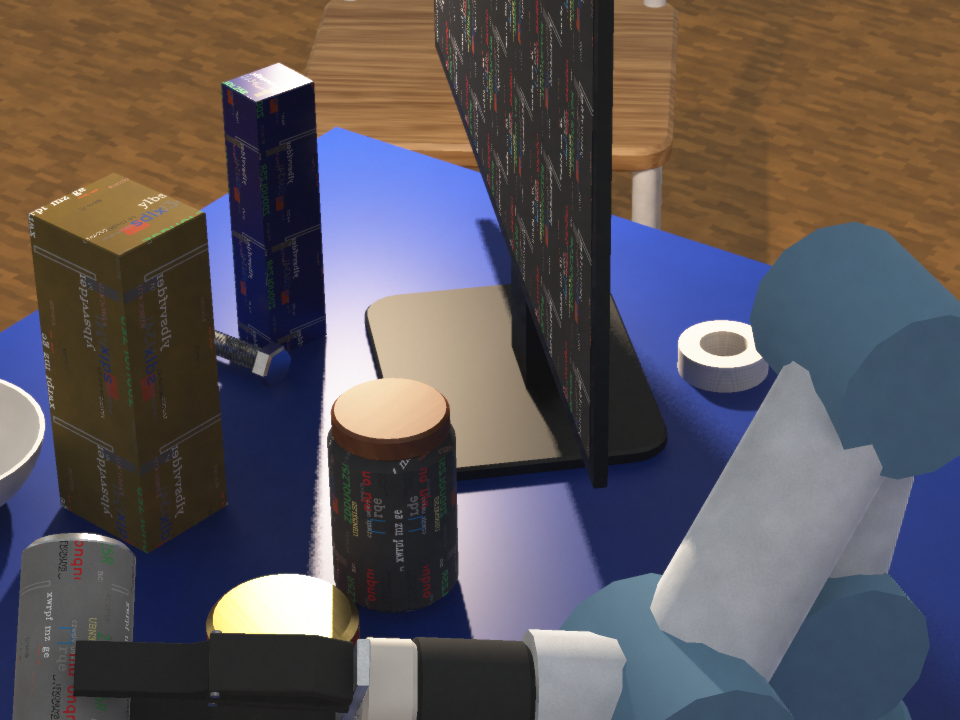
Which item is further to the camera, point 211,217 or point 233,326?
point 211,217

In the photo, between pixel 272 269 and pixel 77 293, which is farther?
pixel 272 269

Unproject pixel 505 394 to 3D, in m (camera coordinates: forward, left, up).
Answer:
(1.757, -0.016, -0.022)

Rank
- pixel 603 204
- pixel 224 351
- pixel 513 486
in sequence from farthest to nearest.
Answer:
pixel 224 351 → pixel 513 486 → pixel 603 204

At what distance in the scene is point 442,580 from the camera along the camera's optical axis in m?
1.573

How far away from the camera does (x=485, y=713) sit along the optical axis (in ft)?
4.142

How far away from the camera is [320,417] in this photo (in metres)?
1.755

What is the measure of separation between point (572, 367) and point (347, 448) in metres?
0.133

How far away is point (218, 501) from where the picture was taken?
166.3 cm

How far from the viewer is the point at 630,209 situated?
390.3cm

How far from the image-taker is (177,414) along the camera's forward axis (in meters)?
1.606

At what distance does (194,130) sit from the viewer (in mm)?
4133

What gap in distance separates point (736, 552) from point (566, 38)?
0.308m

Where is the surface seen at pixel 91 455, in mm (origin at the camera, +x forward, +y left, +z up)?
(1625, 231, -57)

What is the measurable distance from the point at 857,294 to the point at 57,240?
0.494 meters

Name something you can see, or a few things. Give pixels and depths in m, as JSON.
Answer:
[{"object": "jar", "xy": [393, 495], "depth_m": 1.527}]

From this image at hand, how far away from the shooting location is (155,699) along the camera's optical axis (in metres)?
1.293

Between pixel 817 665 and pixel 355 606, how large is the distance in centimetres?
29.4
